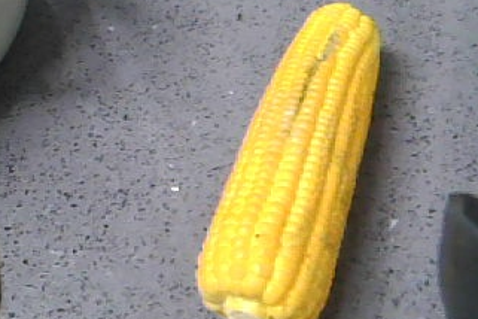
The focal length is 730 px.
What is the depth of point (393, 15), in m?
0.391
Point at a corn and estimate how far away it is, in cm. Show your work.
Location: (295, 163)
Opposite edges: (240, 149), (355, 191)
Apparent size = sqrt((355 - 240)^2 + (191 - 149)^2) = 122 px
True size ≈ 4.8 cm
Distance from the camera = focal length * true size / apparent size = 730 * 4.8 / 122 = 28.7 cm
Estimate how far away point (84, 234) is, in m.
0.325
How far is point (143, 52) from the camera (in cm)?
39.8
